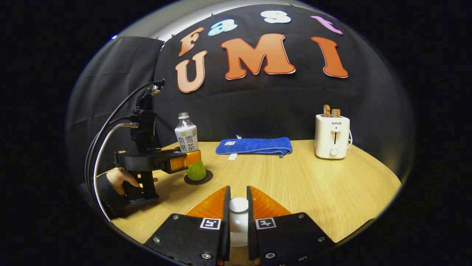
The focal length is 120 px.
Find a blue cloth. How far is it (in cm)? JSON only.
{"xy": [264, 146], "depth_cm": 47.5}
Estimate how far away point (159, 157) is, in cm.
15.8
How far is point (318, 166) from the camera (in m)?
0.283
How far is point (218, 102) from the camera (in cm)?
63.1
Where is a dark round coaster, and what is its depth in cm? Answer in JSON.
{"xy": [192, 182], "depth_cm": 28.5}
